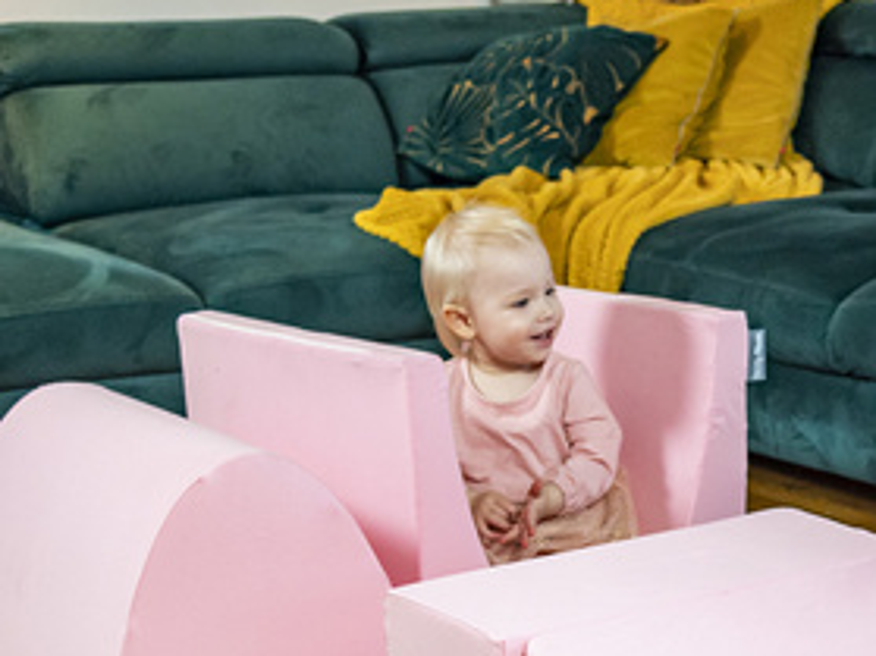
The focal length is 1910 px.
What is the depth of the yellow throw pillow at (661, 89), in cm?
389.1
